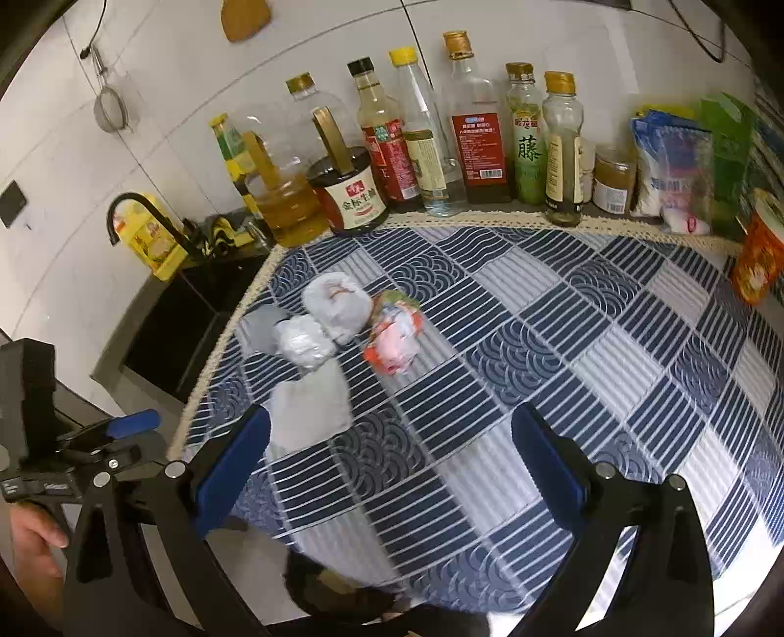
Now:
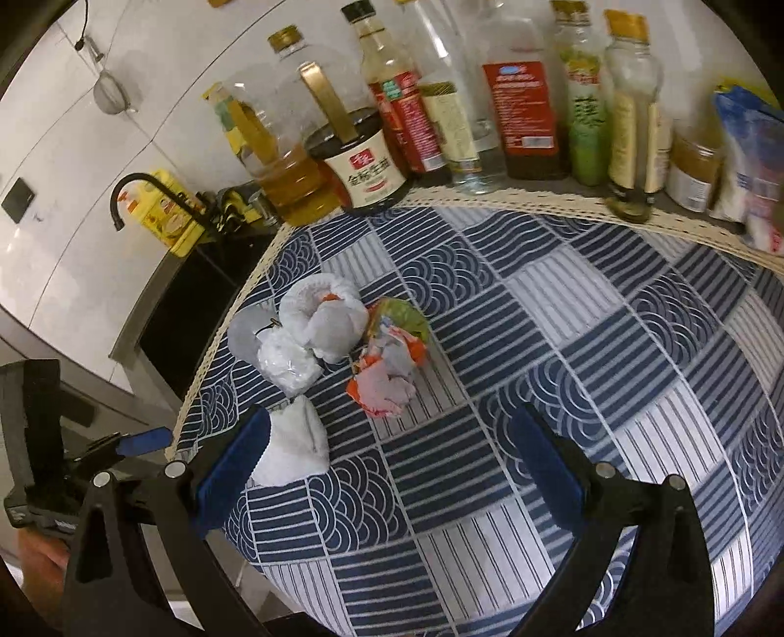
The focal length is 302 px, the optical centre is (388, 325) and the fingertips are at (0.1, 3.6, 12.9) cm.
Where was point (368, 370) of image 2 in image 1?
[385, 332]
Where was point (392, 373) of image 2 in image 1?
[403, 334]
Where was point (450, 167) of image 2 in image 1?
[423, 196]
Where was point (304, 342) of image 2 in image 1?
[324, 325]
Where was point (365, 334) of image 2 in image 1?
[370, 318]
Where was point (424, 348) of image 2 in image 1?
[421, 320]
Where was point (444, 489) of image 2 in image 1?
[451, 421]
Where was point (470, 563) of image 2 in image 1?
[484, 477]
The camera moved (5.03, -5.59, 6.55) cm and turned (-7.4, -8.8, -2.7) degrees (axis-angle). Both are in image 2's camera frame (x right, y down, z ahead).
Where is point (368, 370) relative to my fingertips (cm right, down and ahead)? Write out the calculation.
Match in image 1: (385, 332)
Lens distortion: small
Corrected for the turn = (385, 332) rotated by (7.4, 8.8, 2.7) degrees = (432, 294)
Disparity in y = 294 − 370 = -76 px
Pixels from centre = 294 − 325 = -31 px
Depth = (focal length × move down − pixels from centre × move ahead) / disparity = (302 × (-5.59) − (-31) × 6.55) / (-76) = (-1688.18 − (-203.05)) / (-76) = -1485.13 / (-76) = 19.5 cm
Right of the camera = (x − centre x) × depth / focal length = (368 − 388) × 19.5 / 302 = -1.3 cm
Down from the camera = (y − centre y) × depth / focal length = (370 − 325) × 19.5 / 302 = 2.9 cm
From the fingertips = (right, down, depth) − fingertips = (-1.3, 2.9, 19.5) − (0.1, 3.6, 12.9) = (-1.4, -0.7, 6.6) cm
Is that point where the fingertips would close? no
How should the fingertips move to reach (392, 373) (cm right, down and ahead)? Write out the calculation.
Match in image 1: (403, 334)
Lens distortion: small
Corrected for the turn = (403, 334) rotated by (7.4, 8.8, 2.7) degrees = (451, 296)
Disparity in y = 296 − 373 = -77 px
Pixels from centre = 296 − 325 = -29 px
Depth = (focal length × move down − pixels from centre × move ahead) / disparity = (302 × (-5.59) − (-29) × 6.55) / (-77) = (-1688.18 − (-189.95)) / (-77) = -1498.23 / (-77) = 19.5 cm
Right of the camera = (x − centre x) × depth / focal length = (392 − 388) × 19.5 / 302 = 0.3 cm
Down from the camera = (y − centre y) × depth / focal length = (373 − 325) × 19.5 / 302 = 3.1 cm
From the fingertips = (right, down, depth) − fingertips = (0.3, 3.1, 19.5) − (0.1, 3.6, 12.9) = (0.2, -0.5, 6.6) cm
Is that point where the fingertips would close? no
